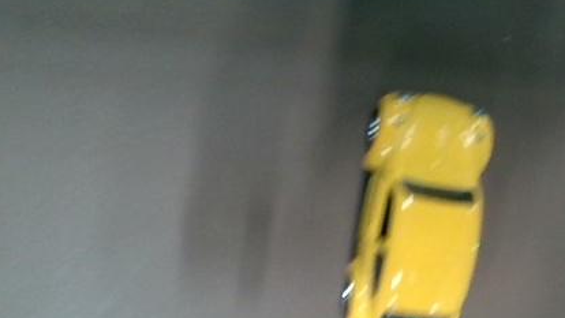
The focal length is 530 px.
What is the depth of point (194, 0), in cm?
20.1
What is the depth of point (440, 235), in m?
0.201
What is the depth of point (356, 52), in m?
0.216
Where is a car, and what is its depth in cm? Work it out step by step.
Position in the image: (416, 228)
Edges: (357, 221), (479, 242)
Apparent span = √((479 − 357)² + (242 − 221)²) = 124 px
Actual span ≈ 5.0 cm
Distance from the camera = focal length × actual span / apparent span = 530 × 5.0 / 124 = 21.4 cm
